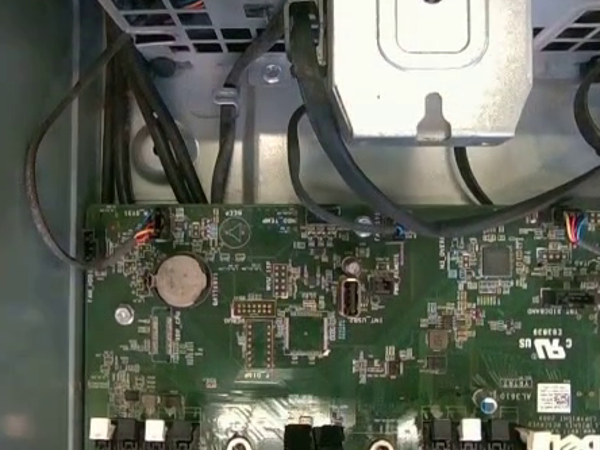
So how far is the green circuit board at (302, 316) from the point at (18, 235), in meters? Format: JSON Answer: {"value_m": 0.105}
How far off is the green circuit board at (302, 316) from whoever took this picture, in meters? Format: JSON Answer: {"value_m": 0.210}
depth of the metal drive cage at (430, 19)
Use meters. Format: JSON Answer: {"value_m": 0.131}
What's the as-the-crow-flies distance from the round coin battery at (181, 279) to the metal drive cage at (430, 19), in meters? Format: JSON Answer: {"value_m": 0.127}
distance camera the round coin battery at (181, 279)
Use meters. Format: JSON Answer: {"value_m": 0.205}
